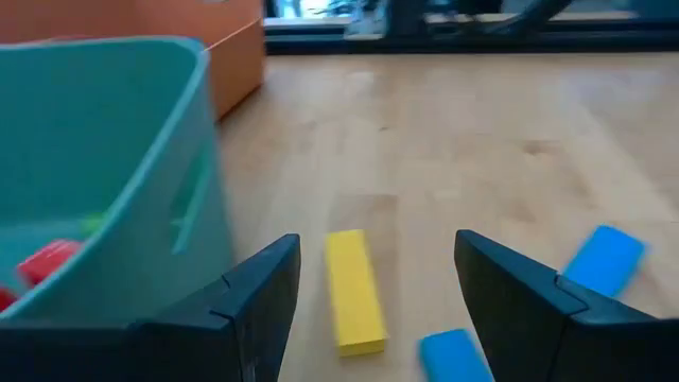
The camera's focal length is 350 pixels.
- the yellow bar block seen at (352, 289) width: 2.5 cm
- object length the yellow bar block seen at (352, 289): 7.2 cm
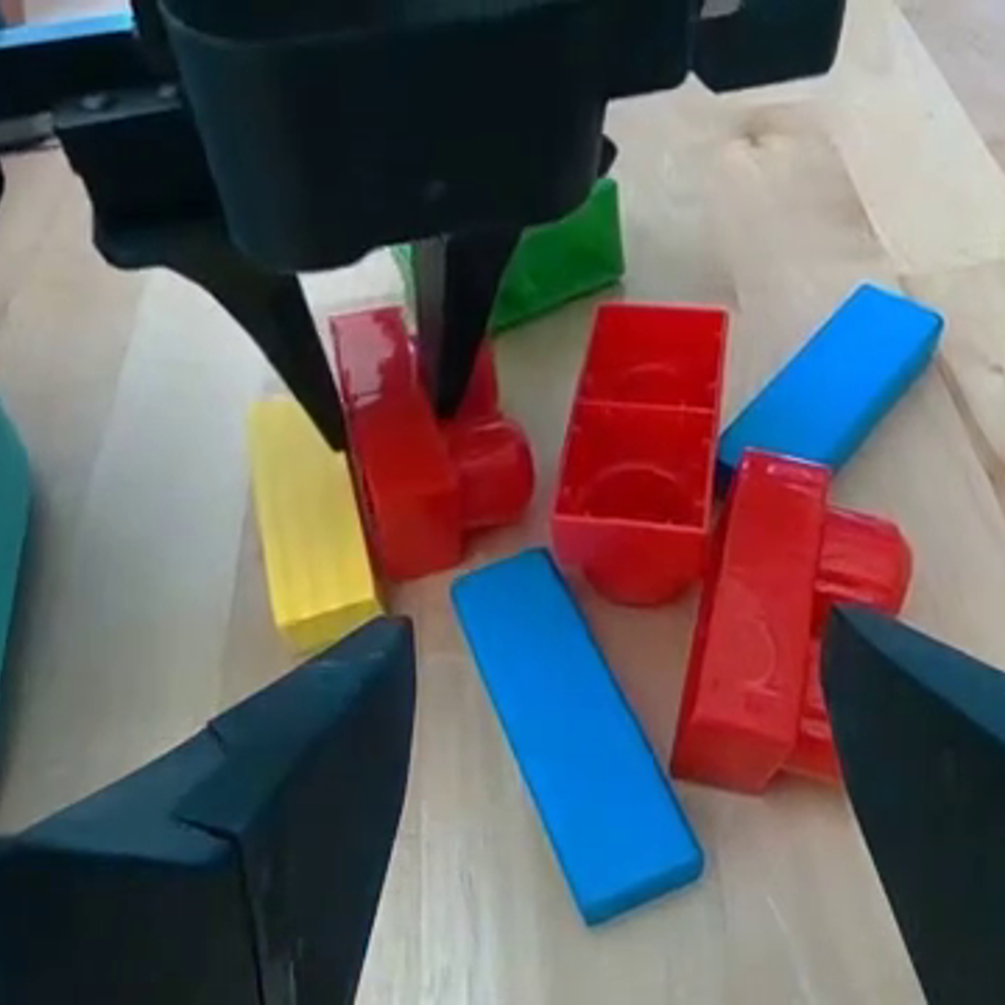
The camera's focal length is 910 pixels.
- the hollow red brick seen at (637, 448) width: 3.1 cm
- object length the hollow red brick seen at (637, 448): 6.9 cm
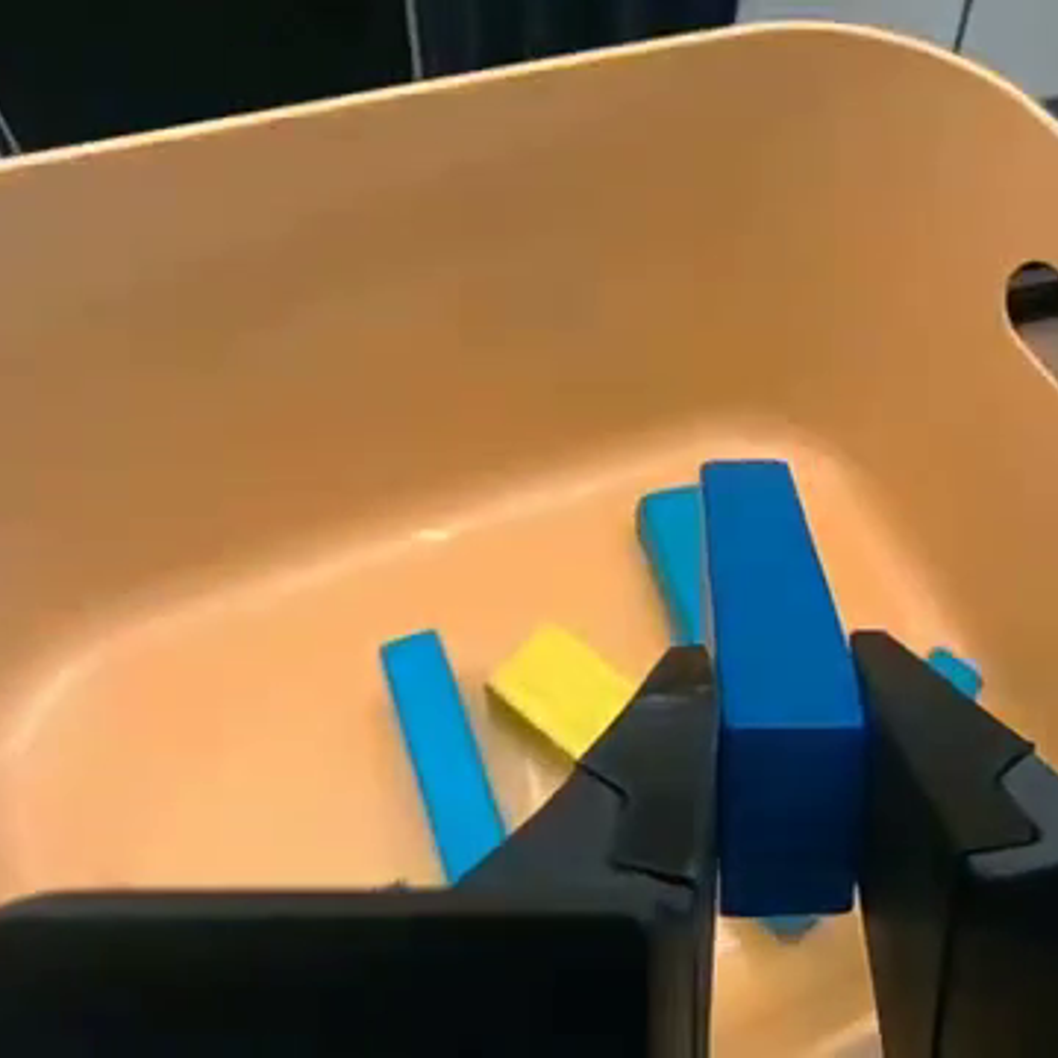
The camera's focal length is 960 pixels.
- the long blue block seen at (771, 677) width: 1.3 cm
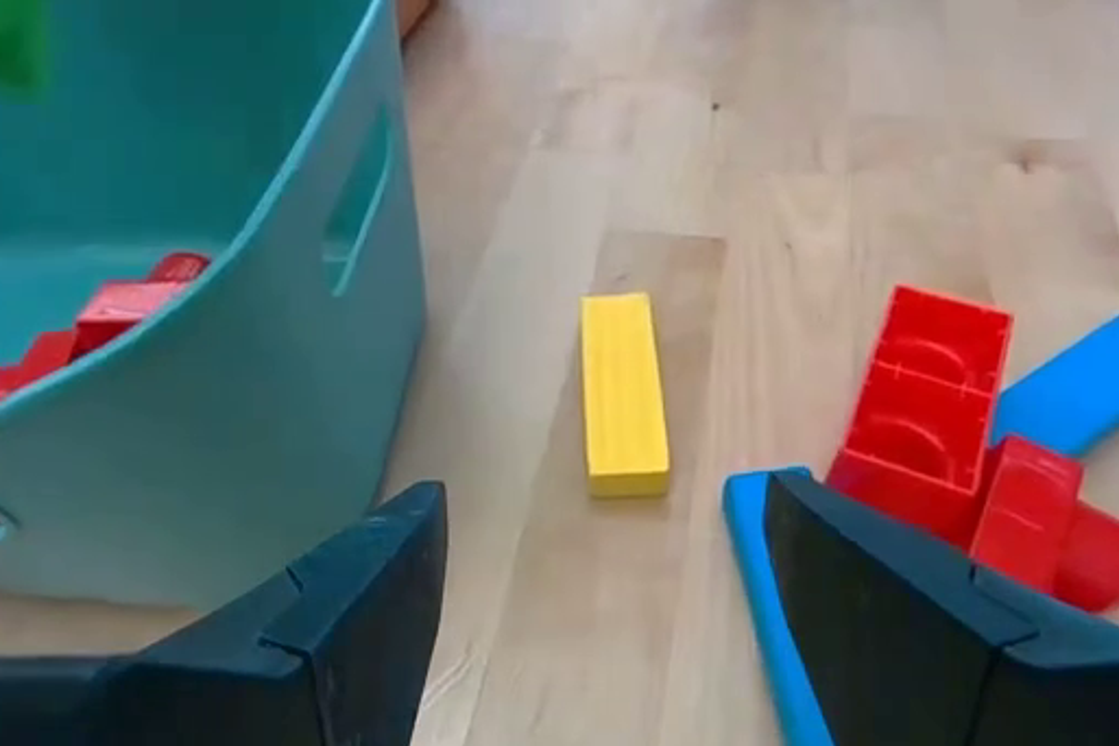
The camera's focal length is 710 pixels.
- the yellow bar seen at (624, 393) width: 2.5 cm
